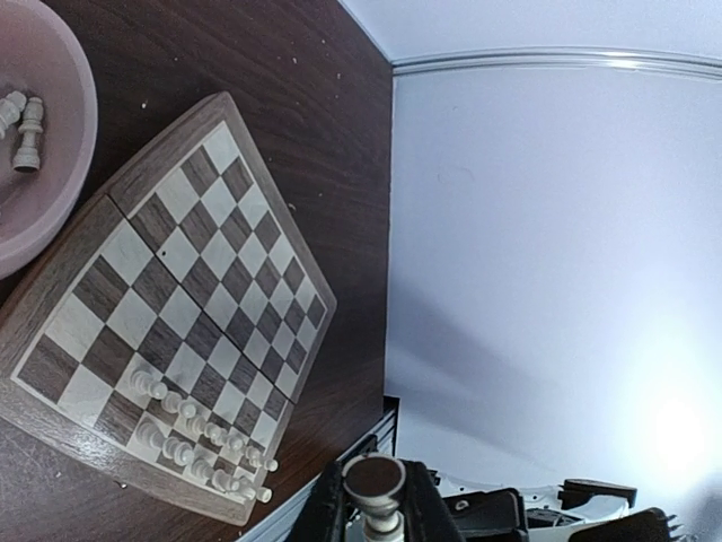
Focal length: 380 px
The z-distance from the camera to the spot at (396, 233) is 30.0 inches.
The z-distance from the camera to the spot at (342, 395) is 21.8 inches.
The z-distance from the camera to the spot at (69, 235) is 6.7 inches.
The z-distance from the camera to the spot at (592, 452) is 24.1 inches.
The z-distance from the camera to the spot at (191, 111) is 9.9 inches.
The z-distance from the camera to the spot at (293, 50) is 15.4 inches.
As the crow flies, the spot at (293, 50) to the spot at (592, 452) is 33.0 inches.
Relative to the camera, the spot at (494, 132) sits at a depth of 26.7 inches.
